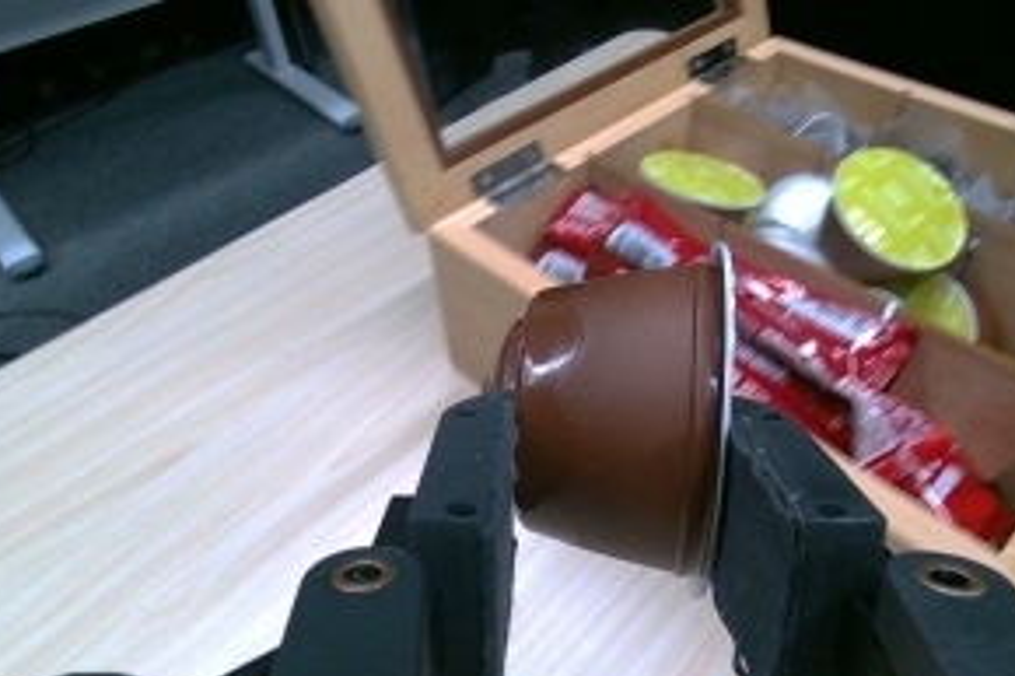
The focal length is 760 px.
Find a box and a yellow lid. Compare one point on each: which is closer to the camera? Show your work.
Box: pixel (708, 89), depth ≈ 35.8 cm
Yellow lid: pixel (897, 204), depth ≈ 27.8 cm
Compare the depths: 27.8 < 35.8
Closer to the camera: yellow lid
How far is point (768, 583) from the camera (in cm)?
8.2
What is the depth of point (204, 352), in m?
0.362
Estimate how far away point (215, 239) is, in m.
1.541
